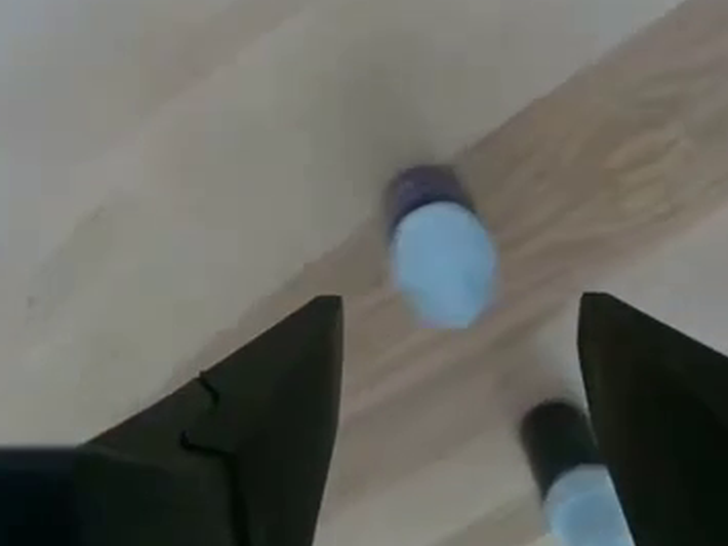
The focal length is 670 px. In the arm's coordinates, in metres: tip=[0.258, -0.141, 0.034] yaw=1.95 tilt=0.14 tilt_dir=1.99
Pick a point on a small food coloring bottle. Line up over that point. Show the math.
Small food coloring bottle: pixel (439, 247)
Spot straight below the gripper: (466, 324)
Gap right in the picture ≈ -0.003 m
Gap up in the picture ≈ 0.011 m
Picture right, in the arm's axes = (cos(yaw), sin(yaw)) = (cos(1.95), sin(1.95)) = (-0.370, 0.929)
Picture up, in the arm's axes = (-sin(yaw), cos(yaw)) = (-0.929, -0.370)
Move = gap right × picture right + gap up × picture up = -0.003 × (-0.370, 0.929) + 0.011 × (-0.929, -0.370) = (-0.009, -0.007) m
New position = tip + move = (0.258, -0.141) + (-0.009, -0.007) = (0.249, -0.148) m
Distance to move = √((-0.009)² + (-0.007)²) = 0.011 m
Lined up before the move (within 0.02 m)? 0.011 < 0.02, so yes
